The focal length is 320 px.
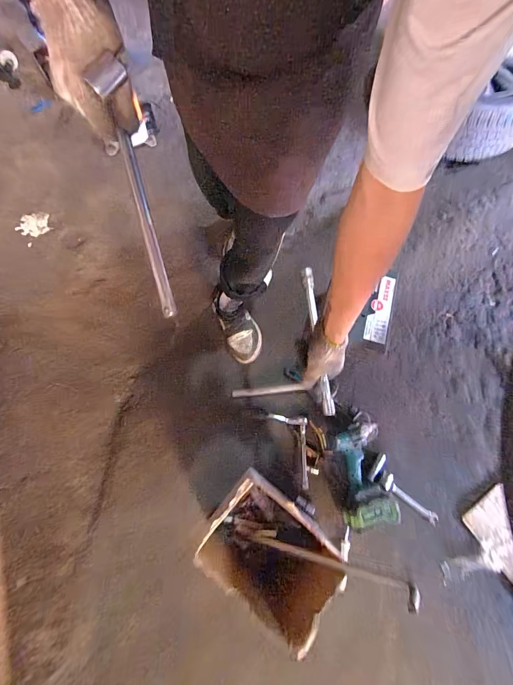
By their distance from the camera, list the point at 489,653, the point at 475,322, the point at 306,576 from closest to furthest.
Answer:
1. the point at 306,576
2. the point at 489,653
3. the point at 475,322

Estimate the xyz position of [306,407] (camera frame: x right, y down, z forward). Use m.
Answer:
(0.154, 0.200, 0.973)

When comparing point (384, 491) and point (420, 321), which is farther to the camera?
point (420, 321)

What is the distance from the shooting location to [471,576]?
870 mm

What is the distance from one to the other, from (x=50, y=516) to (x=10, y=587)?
6.94 inches

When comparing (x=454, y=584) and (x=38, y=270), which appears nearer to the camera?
(x=454, y=584)

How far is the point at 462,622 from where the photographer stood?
2.788ft

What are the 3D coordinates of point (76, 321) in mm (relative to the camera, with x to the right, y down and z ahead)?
(-666, -77, 1169)

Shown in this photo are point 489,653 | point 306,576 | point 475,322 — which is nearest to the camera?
point 306,576

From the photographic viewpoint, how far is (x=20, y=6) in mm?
1423

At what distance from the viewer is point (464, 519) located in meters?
0.910

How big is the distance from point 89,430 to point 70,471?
129 mm

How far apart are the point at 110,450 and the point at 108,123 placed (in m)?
0.933

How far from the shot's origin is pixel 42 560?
2.960 ft

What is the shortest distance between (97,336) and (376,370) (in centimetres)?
100.8

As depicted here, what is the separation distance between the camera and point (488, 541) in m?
0.885

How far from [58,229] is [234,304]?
0.865 metres

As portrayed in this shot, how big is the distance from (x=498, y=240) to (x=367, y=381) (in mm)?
870

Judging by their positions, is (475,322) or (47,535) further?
(475,322)

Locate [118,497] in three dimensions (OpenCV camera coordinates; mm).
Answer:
(-425, 478, 975)

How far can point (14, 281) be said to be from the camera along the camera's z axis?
3.795 ft

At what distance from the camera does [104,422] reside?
1.044 meters

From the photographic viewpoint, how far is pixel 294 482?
898mm
